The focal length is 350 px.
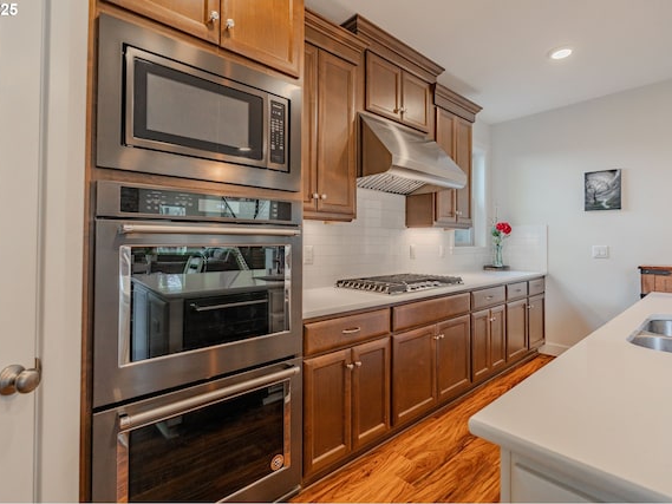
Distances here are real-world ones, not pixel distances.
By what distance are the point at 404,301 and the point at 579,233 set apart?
2.48 meters

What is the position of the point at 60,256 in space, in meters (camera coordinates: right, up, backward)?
(-0.81, -0.01, -1.04)

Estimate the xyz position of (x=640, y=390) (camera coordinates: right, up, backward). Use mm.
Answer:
(682, -309, -776)

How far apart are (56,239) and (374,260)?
83.4 inches

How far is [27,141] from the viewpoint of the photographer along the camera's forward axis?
99cm

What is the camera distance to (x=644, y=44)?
96.5 inches

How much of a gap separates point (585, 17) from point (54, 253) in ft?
9.85

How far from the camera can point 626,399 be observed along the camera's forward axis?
2.40ft

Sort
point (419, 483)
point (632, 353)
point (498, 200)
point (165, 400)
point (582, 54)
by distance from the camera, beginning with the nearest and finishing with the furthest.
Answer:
point (632, 353), point (165, 400), point (419, 483), point (582, 54), point (498, 200)

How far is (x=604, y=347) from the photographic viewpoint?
1.08 meters

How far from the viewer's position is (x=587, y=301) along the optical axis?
3453 mm

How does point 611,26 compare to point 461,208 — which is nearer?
point 611,26

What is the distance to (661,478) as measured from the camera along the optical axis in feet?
1.62

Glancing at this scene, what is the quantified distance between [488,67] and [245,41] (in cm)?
220

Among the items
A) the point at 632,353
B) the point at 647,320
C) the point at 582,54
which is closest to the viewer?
the point at 632,353

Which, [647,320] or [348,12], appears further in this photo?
[348,12]

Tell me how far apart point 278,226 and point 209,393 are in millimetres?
714

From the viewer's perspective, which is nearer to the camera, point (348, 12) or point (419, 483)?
point (419, 483)

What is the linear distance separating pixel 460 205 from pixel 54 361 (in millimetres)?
3051

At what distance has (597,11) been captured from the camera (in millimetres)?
2108

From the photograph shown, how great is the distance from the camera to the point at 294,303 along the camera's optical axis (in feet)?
5.25

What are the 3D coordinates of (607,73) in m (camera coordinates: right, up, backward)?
(2.26, 1.48, -2.88)

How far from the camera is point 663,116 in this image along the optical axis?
302 cm
